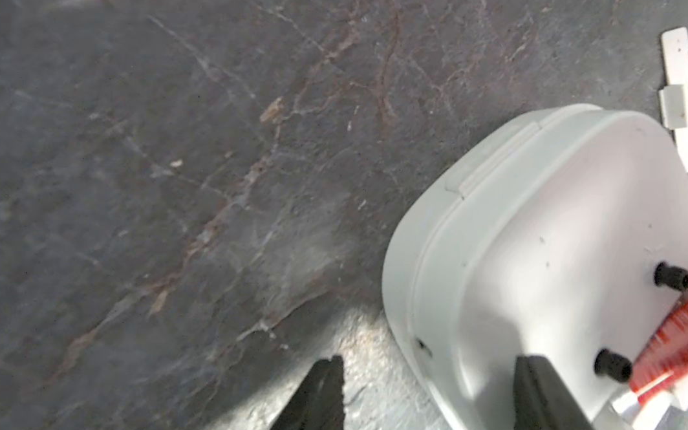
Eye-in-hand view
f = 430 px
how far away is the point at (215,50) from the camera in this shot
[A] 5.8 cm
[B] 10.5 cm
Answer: B
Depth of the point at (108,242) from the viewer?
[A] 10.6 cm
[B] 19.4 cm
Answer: A
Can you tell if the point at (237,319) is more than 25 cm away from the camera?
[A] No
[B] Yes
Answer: A
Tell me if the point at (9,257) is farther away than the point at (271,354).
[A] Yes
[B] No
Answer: B
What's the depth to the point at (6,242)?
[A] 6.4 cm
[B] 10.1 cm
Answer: B
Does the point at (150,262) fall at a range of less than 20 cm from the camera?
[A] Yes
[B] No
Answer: A
